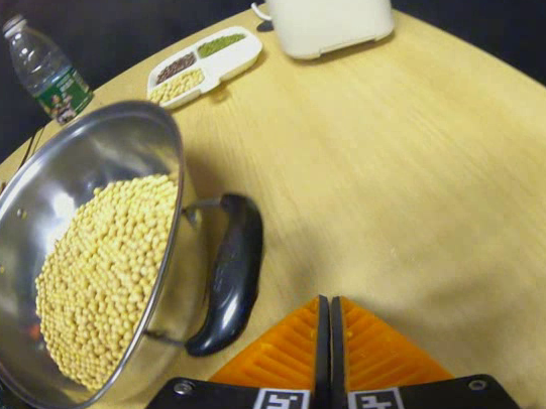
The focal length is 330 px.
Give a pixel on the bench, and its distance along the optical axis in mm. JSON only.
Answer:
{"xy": [446, 195], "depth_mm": 163}

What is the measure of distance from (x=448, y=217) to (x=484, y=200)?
0.025 metres

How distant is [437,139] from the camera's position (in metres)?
0.187

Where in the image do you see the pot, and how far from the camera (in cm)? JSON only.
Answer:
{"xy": [83, 258], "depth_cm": 23.1}

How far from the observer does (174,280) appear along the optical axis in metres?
0.124

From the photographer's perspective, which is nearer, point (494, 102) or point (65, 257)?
point (494, 102)

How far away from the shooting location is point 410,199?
0.172 metres

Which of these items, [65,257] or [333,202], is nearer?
[333,202]

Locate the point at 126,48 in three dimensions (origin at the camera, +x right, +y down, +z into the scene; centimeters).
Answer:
(-31.1, -33.5, 53.2)

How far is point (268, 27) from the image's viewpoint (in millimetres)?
378

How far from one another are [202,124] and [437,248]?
23.5 cm

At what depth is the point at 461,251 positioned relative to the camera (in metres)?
0.143

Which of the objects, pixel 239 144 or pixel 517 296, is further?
pixel 239 144

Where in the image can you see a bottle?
(46, 70)

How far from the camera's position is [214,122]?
28.7cm

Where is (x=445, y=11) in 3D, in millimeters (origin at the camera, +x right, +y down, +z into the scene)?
(388, -506, 543)

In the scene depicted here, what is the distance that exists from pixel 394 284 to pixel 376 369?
0.071m

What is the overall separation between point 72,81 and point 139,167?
0.542ft

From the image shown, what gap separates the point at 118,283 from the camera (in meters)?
0.201

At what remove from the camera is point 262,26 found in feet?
1.271
